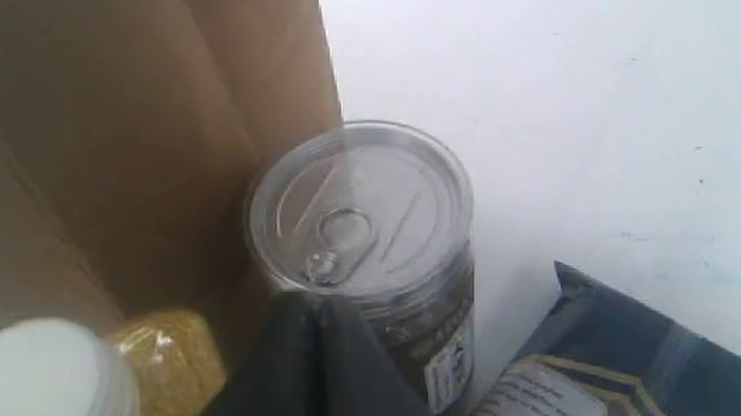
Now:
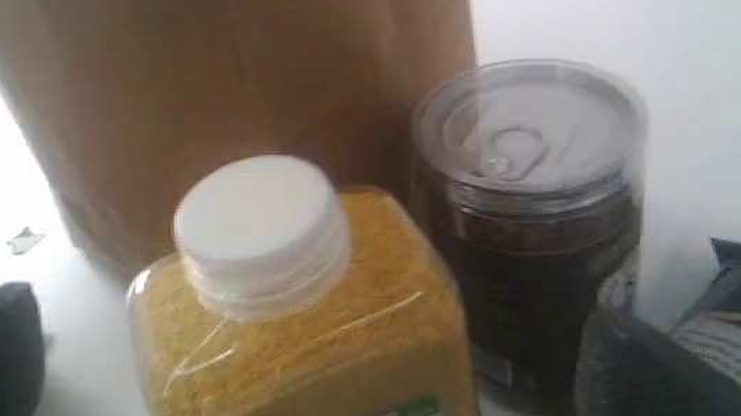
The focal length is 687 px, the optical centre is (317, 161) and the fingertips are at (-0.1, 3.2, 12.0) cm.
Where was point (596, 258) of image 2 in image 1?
[421, 345]
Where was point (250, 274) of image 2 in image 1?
out of view
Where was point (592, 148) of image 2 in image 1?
[419, 239]
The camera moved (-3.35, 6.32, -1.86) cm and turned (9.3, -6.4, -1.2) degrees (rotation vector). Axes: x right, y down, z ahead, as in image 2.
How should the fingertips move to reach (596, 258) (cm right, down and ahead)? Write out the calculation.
In image 1: (421, 345)
Lens distortion: small
With the camera's turn undone = (421, 345) rotated by (-9.3, 6.4, 1.2) degrees = (505, 481)
Disparity in y = 481 - 258 = 223 px
Pixels from centre = 481 - 161 = 320 px
Depth = (focal length * move down - pixels from centre * move ahead) / disparity = (687 * 6.32 - 320 * (-1.86)) / 223 = (4341.84 - (-595.2)) / 223 = 4937.04 / 223 = 22.1 cm
Right of the camera = (x - centre x) * depth / focal length = (596 - 317) * 22.1 / 687 = 9.0 cm
Down from the camera = (y - centre y) * depth / focal length = (258 - 161) * 22.1 / 687 = 3.1 cm
Offset = (right, down, depth) - fingertips = (9.0, 3.1, 22.1) - (-0.1, 3.2, 12.0) = (9.1, -0.1, 10.1) cm
Between the fingers? no
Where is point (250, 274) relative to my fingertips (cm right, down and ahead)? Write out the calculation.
In image 1: out of view, so can't triangulate
Estimated depth ~ 15.2 cm
Right of the camera = (x - centre x) * depth / focal length = (250 - 317) * 15.2 / 687 = -1.5 cm
Down from the camera = (y - centre y) * depth / focal length = (274 - 161) * 15.2 / 687 = 2.5 cm
Offset = (right, down, depth) - fingertips = (-1.5, 2.5, 15.2) - (-0.1, 3.2, 12.0) = (-1.4, -0.7, 3.2) cm
Between the fingers? no
